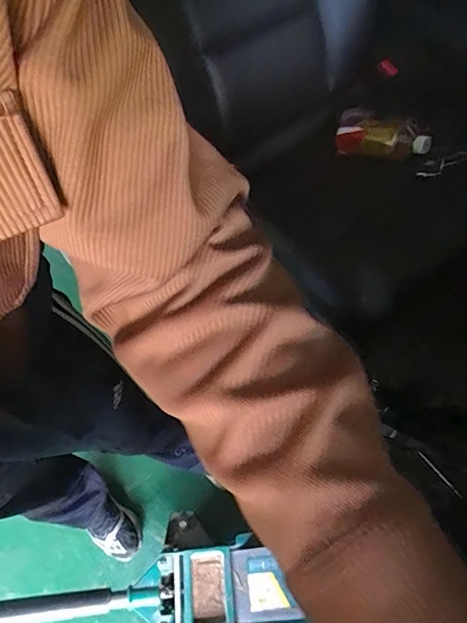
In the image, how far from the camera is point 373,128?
2.683 feet

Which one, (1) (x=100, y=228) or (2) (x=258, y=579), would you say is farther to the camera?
(2) (x=258, y=579)

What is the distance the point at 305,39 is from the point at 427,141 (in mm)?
324

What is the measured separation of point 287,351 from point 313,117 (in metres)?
0.790

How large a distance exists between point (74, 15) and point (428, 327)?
0.815 metres

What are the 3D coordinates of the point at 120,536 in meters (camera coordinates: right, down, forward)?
(-0.290, 0.577, 1.076)

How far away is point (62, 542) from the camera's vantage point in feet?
3.722

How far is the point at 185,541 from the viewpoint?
0.998 metres

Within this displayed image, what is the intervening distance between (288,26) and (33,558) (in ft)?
4.675

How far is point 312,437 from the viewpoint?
0.641 ft

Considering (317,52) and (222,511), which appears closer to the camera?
(317,52)

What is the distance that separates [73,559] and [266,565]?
0.549 meters

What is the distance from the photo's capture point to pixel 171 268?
24.3cm

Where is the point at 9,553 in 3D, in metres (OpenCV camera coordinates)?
(-0.608, 0.658, 1.141)

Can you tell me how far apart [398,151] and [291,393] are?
718mm

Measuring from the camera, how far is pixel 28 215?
0.202 meters

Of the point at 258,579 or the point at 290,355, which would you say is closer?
the point at 290,355

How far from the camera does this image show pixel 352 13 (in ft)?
2.607

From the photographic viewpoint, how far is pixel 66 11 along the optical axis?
18.0 cm

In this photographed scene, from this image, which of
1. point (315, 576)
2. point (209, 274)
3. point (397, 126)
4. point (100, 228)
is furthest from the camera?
point (397, 126)

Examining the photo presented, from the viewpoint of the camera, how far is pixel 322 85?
86.7cm

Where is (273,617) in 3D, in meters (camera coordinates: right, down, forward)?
(0.085, 0.646, 0.886)

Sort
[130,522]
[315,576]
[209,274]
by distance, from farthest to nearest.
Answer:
1. [130,522]
2. [209,274]
3. [315,576]
